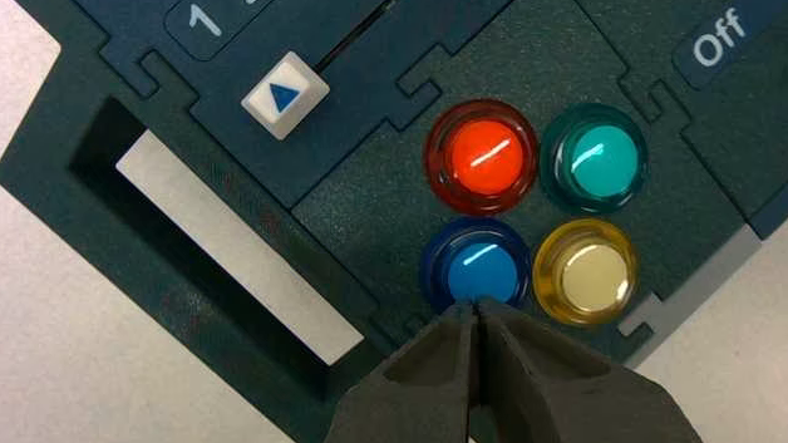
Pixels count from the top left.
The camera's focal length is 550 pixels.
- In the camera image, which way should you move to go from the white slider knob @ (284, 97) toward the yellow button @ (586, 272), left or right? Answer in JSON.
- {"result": "right"}
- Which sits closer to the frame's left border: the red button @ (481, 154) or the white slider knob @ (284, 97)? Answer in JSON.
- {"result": "the white slider knob"}
